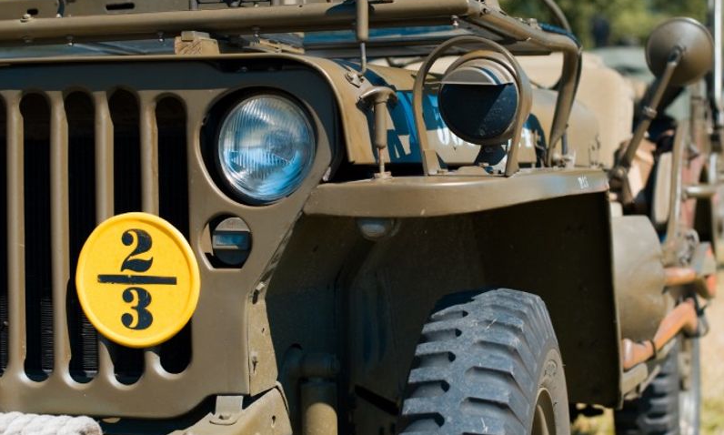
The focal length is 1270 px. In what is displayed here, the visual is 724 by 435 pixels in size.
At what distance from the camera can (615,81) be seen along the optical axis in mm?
5252

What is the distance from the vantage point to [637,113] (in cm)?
600

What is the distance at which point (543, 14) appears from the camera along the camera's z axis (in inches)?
1010

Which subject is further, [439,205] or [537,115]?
[537,115]

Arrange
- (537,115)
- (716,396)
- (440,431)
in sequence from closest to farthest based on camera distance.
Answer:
(440,431) → (537,115) → (716,396)

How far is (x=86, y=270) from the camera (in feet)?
9.36

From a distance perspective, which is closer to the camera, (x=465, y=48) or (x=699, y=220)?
(x=465, y=48)

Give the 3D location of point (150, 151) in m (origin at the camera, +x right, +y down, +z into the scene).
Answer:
(-0.47, -0.15, 2.86)

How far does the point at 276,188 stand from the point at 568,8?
85.6ft

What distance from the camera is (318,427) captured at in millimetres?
2982

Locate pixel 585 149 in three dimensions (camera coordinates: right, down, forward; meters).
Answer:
(0.78, -0.24, 4.43)

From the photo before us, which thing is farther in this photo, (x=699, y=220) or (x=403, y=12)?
(x=699, y=220)

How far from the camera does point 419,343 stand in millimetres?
2763

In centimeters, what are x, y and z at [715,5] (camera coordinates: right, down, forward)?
(150, -90, 530)

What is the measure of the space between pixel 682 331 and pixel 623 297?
5.22 feet

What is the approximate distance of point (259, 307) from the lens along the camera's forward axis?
9.27 ft

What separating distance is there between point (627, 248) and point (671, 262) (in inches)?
32.5

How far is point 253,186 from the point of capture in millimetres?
2795

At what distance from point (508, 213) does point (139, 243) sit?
3.93ft

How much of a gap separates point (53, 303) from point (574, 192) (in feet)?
4.14

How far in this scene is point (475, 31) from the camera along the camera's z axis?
3.40m

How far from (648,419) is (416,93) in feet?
8.64

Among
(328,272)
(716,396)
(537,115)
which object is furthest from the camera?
(716,396)
